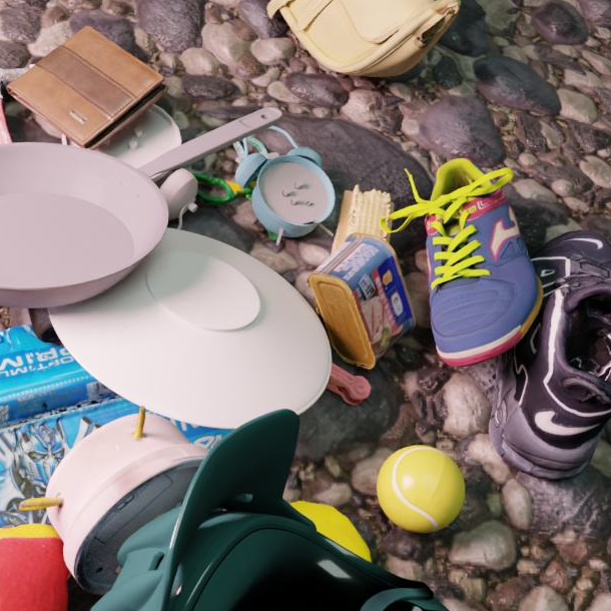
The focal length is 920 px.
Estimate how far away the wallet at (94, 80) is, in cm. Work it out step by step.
Opposite edges: (7, 89), (162, 77)
Physical span ≈ 13.9 cm
Span in pixels = √((162 - 7)² + (89 - 77)²) = 155 px
Depth = focal length × physical span / span in pixels = 920 × 13.9 / 155 = 82.5 cm
